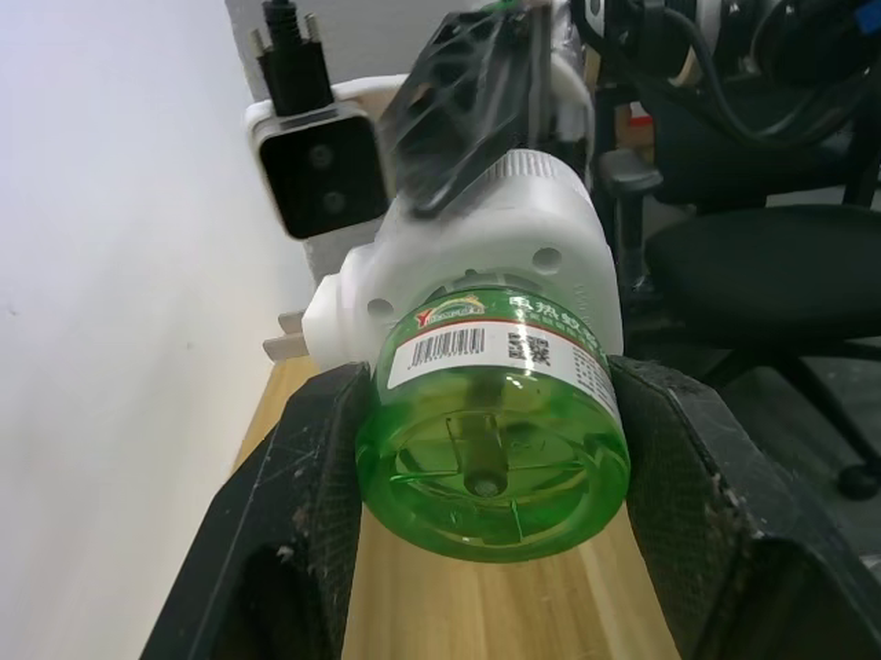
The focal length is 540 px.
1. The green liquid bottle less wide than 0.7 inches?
No.
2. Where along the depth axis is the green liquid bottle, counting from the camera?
Approximately 3.1 inches.
